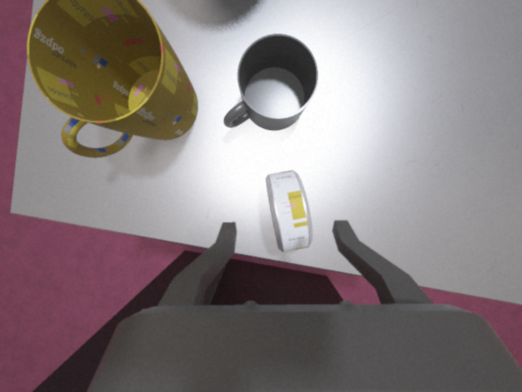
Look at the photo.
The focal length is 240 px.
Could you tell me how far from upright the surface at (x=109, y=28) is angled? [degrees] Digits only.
2
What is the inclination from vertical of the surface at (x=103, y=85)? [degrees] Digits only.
4
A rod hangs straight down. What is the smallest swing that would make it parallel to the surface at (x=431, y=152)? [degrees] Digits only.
90
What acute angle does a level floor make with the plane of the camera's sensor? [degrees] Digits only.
4
